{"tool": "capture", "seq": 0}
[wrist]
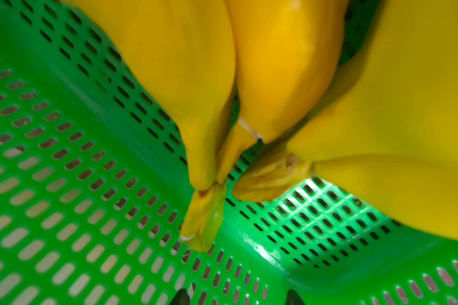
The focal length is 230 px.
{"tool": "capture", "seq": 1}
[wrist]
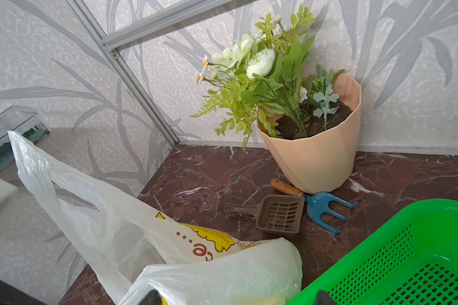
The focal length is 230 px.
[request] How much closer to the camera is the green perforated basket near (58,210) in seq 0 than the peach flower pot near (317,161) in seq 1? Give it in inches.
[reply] 12.7 inches
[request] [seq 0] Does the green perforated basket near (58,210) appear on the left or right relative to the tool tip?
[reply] left
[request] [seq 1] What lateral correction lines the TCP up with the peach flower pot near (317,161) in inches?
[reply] right: 6.0 inches
